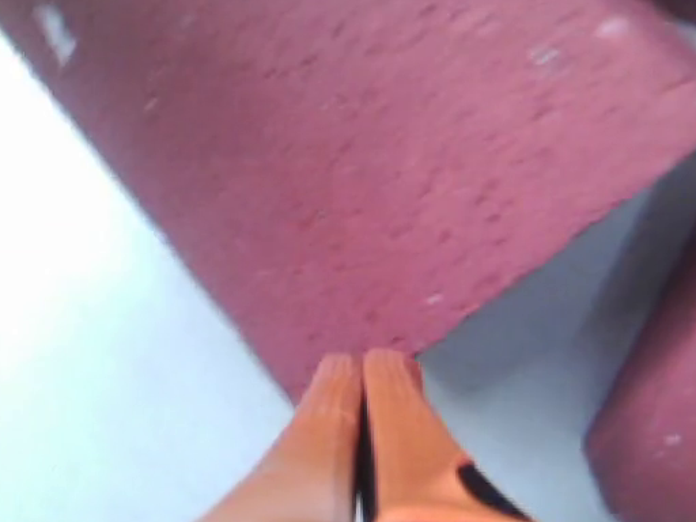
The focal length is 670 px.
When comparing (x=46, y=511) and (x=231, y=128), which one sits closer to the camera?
(x=231, y=128)

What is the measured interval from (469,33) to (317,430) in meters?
0.07

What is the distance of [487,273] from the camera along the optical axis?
0.12m

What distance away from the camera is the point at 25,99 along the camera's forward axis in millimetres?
236

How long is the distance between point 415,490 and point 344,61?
8.2 cm

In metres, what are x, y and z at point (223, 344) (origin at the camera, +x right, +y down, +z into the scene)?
(-0.039, 0.026, 0.215)

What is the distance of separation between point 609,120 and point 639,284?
0.09 m

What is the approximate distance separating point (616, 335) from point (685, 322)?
0.05m

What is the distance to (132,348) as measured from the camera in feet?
0.73

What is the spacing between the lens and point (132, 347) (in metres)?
0.22

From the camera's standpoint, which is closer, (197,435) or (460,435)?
(460,435)

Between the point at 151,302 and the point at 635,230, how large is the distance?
5.89 inches

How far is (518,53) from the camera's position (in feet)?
0.37

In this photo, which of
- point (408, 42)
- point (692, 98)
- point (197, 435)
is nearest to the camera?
point (692, 98)

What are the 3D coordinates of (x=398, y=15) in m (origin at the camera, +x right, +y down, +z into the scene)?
(0.009, -0.045, 0.121)

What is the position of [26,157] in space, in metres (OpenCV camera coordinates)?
(-0.111, -0.036, 0.236)

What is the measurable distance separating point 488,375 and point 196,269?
91 millimetres

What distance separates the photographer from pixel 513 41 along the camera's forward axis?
4.46 inches

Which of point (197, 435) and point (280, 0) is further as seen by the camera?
point (197, 435)

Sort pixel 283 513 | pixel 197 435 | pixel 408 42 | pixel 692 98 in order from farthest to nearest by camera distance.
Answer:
1. pixel 197 435
2. pixel 408 42
3. pixel 692 98
4. pixel 283 513

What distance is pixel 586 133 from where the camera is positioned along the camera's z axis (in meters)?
0.11

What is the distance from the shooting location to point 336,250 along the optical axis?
0.443 feet

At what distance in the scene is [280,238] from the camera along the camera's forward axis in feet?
0.46
